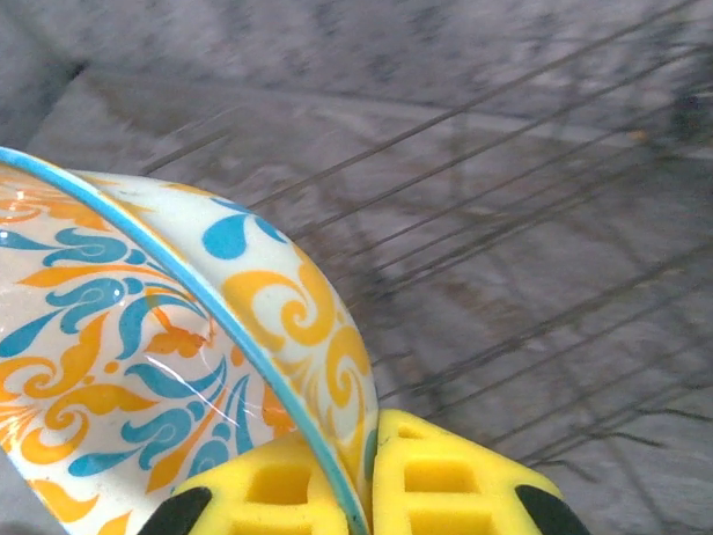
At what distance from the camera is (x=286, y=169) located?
1.841 feet

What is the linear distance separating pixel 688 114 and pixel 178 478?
0.57m

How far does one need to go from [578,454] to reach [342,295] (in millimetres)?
262

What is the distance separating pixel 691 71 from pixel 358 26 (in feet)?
1.11

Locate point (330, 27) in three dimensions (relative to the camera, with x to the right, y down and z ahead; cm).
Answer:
(-3.0, -27.7, 51.8)

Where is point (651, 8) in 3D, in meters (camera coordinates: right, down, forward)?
(0.259, -0.227, 0.392)

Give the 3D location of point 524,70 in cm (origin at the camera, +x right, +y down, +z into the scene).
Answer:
(18.4, -21.6, 48.9)

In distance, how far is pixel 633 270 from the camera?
1.437 feet

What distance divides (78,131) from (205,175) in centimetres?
24.2

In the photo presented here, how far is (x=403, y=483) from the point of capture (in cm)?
6.6

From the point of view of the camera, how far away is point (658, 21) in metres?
0.40

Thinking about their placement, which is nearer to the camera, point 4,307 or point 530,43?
point 4,307

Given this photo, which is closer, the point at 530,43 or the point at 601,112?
the point at 530,43

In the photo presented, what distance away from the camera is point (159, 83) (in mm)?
667

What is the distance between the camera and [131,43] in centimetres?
65.1

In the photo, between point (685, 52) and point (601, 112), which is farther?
point (601, 112)

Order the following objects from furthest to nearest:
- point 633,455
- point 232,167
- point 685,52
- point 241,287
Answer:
point 232,167, point 685,52, point 633,455, point 241,287

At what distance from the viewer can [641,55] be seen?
17.02 inches

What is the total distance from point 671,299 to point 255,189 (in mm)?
461

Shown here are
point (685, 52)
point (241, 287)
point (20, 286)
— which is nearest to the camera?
point (241, 287)

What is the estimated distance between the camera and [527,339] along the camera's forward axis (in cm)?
43.0

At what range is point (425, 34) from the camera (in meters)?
0.49

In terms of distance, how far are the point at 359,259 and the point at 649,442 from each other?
12.34 inches
